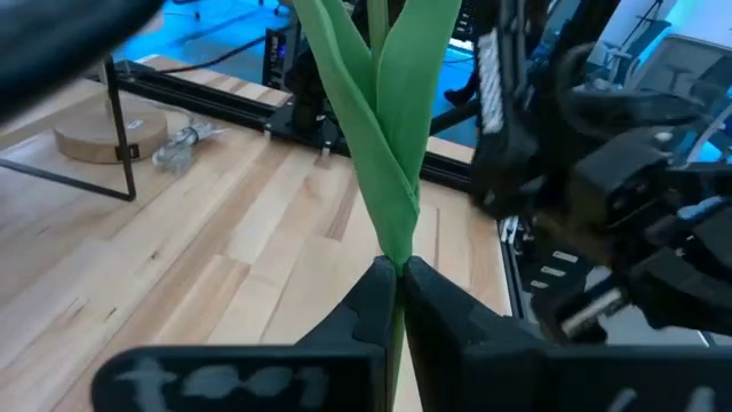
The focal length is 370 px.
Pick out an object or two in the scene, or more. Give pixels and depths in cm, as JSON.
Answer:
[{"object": "leaves", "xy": [398, 254], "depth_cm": 10.6}]

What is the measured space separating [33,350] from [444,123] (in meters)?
0.565

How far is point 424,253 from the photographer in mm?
512

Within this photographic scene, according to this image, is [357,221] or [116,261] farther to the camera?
[357,221]

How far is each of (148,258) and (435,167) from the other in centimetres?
47.5

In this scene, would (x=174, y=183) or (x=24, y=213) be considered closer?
(x=24, y=213)

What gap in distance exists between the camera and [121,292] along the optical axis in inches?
14.23

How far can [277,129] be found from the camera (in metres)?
0.638

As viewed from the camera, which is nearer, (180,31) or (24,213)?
(24,213)

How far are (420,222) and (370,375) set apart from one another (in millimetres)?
538

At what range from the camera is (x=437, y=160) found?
0.694m

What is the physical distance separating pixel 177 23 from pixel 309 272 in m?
3.807

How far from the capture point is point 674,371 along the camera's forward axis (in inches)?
1.35

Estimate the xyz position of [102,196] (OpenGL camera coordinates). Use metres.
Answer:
(-0.328, 0.016, -0.452)

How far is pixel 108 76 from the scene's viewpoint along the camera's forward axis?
14.52 inches

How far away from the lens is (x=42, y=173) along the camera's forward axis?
459mm

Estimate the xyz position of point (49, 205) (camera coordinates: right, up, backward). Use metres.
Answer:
(-0.369, 0.005, -0.424)

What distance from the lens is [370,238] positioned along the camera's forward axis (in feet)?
1.679
